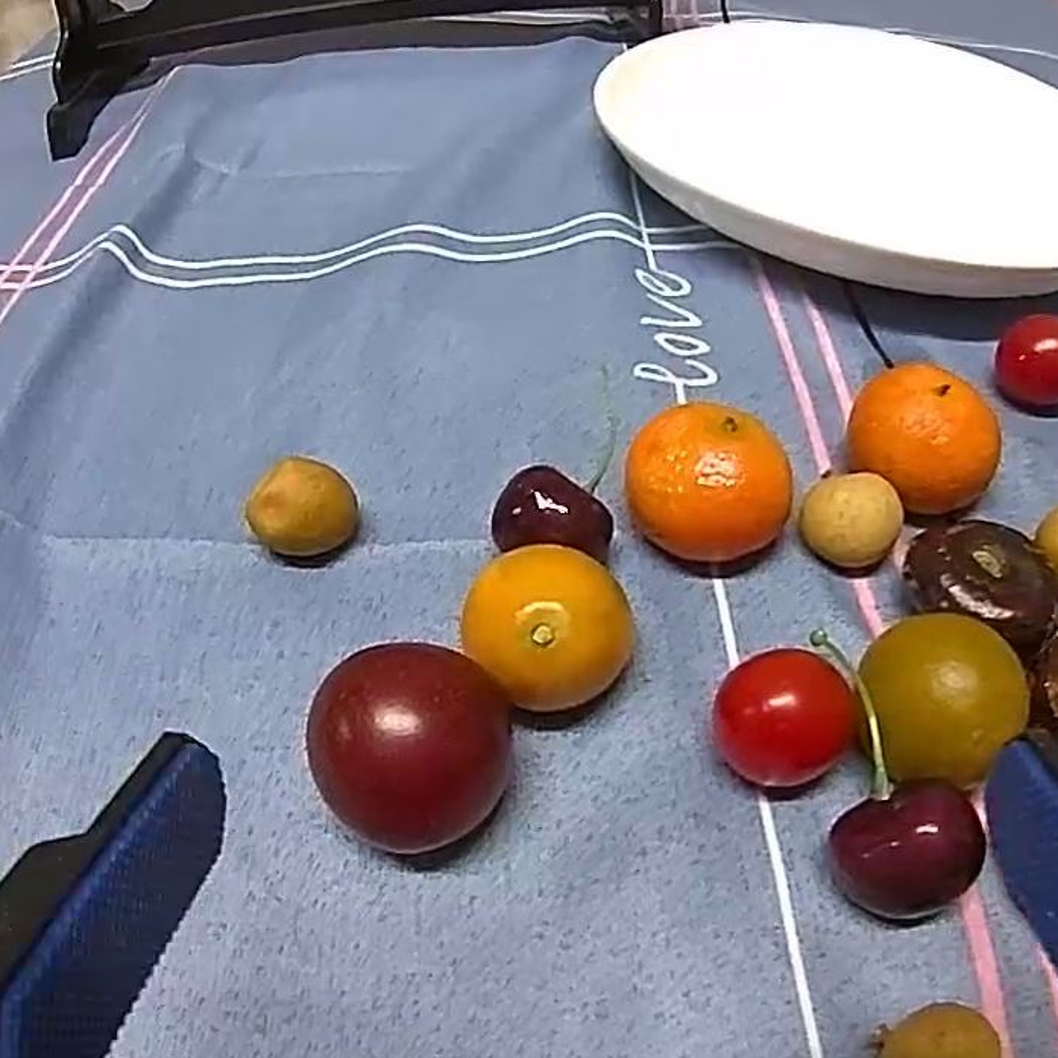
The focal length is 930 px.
To blur out the dark cherry at 905,849 for privacy, which half of the image should I blur, right or left?
Answer:
Right.
From the camera's view, which side of the dark cherry at 905,849 faces away from the dark red plum at 407,765, left or right, so a sideways reach there won't hit the dark red plum at 407,765?
Answer:
Right.
